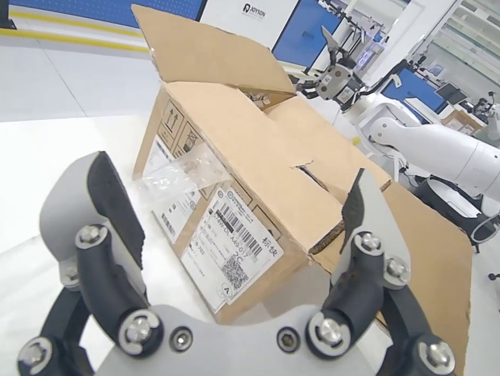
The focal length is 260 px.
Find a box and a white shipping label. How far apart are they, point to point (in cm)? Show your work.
Box: pixel (225, 93), depth ~ 33.3 cm
White shipping label: pixel (230, 250), depth ~ 25.1 cm
Gap across the image ~ 17.6 cm
Depth gap = 33.3 - 25.1 = 8.2 cm
Straight-line distance = sqrt(gap across the image**2 + depth gap**2) = sqrt(17.6**2 + 8.2**2) = 19.4 cm
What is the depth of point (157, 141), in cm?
30.8
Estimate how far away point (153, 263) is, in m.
0.299
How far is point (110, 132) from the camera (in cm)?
41.9
